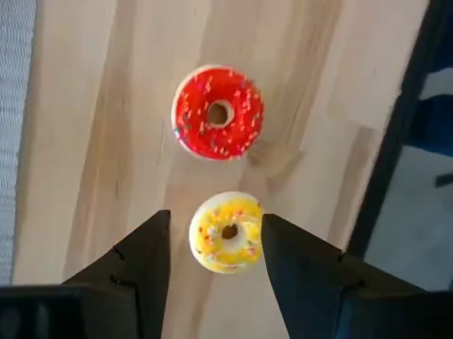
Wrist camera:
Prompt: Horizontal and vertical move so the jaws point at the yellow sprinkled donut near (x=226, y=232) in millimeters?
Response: Right by 9 mm, down by 41 mm.

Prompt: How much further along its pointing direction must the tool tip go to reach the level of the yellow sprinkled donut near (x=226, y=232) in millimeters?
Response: 64 mm.

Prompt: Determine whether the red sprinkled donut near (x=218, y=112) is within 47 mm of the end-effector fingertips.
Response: Nope.

